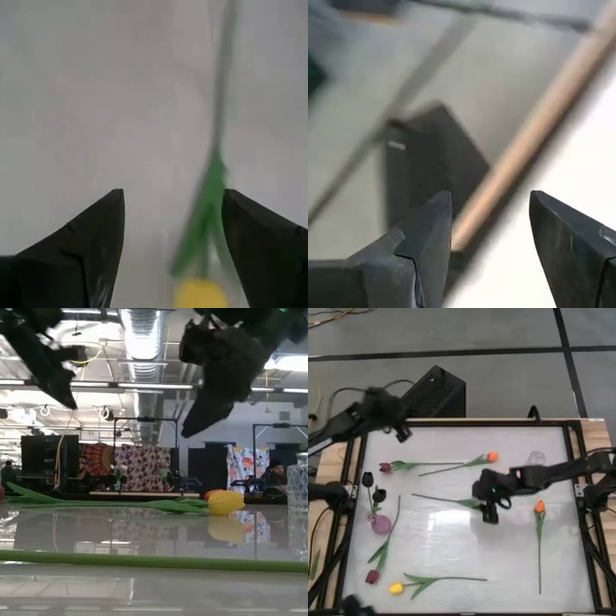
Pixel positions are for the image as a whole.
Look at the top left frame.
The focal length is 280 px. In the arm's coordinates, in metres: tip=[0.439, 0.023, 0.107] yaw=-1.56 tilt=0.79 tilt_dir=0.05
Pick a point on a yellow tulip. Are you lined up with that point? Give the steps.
Yellow tulip: pixel (196, 293)
Spot straight below the gripper: (168, 239)
Error right in the picture ≈ 0.016 m
Error up in the picture ≈ -0.036 m
Picture right, in the arm's axes = (cos(yaw), sin(yaw)) = (cos(-1.56), sin(-1.56)) = (0.011, -1.000)
Picture up, in the arm's axes = (-sin(yaw), cos(yaw)) = (1.000, 0.011)
Move = error right × picture right + error up × picture up = 0.016 × (0.011, -1.000) + (-0.036) × (1.000, 0.011) = (-0.036, -0.016) m
Target = tip + move = (0.439, 0.023) + (-0.036, -0.016) = (0.403, 0.007) m
Length of the move = √((-0.036)² + (-0.016)²) = 0.039 m
Lined up (within 0.02 m)? 0.039 ≥ 0.02, so no
